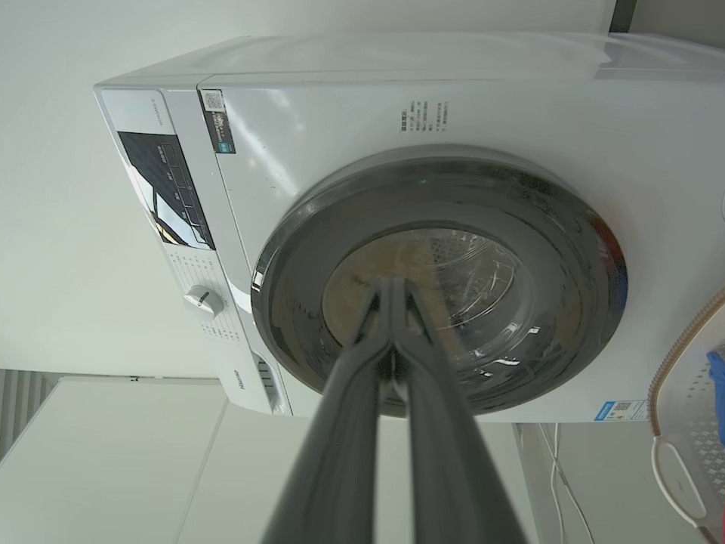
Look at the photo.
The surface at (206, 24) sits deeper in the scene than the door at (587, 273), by 44cm.
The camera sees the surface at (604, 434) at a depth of 92cm.
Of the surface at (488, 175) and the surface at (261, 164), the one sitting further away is the surface at (261, 164).
